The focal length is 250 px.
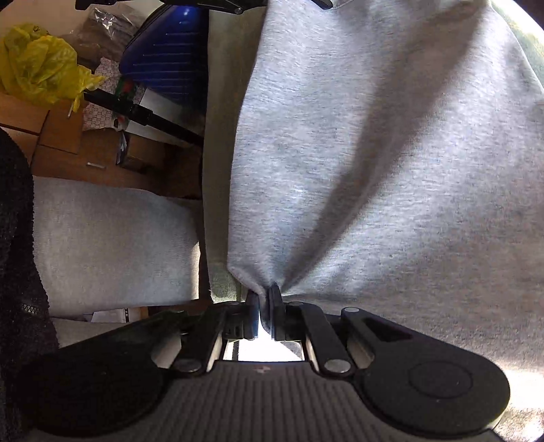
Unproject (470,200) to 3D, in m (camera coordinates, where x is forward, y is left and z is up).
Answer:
(0.089, -0.098, 0.015)

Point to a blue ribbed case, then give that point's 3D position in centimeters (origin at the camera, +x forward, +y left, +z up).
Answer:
(170, 51), at (55.9, 27.0, 52.7)

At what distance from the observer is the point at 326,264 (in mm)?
126

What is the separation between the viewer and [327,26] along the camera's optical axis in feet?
0.443

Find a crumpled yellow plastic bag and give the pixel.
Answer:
[37,65]

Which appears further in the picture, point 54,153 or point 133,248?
point 54,153

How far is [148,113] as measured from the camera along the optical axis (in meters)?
0.606

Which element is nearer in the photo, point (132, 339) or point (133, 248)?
point (132, 339)

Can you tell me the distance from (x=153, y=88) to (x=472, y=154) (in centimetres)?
93.7

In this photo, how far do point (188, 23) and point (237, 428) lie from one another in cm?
74.9

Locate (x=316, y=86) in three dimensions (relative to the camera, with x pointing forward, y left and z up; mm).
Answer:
(135, -33, 90)

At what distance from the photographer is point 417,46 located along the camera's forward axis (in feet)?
0.335

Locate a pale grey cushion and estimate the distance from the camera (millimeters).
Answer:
[112, 245], 222 millimeters

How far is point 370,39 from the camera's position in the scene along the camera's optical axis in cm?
12.3

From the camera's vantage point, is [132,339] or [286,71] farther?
[286,71]

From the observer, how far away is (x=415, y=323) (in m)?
0.099

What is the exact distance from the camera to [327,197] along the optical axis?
0.141m

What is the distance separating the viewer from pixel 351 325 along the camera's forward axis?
3.04 inches

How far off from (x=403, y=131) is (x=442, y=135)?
0.070ft

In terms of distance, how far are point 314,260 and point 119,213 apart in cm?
20.5
